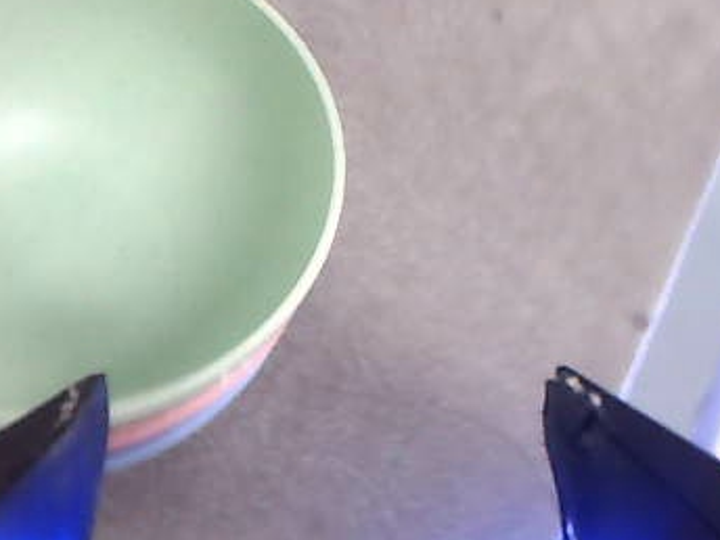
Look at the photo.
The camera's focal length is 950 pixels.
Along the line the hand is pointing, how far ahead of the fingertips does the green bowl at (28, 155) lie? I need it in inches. 7.8 inches.
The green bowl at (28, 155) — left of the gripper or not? Yes.
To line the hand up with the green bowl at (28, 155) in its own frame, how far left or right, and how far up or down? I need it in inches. 4.1 inches to the left, then 1.0 inches down.
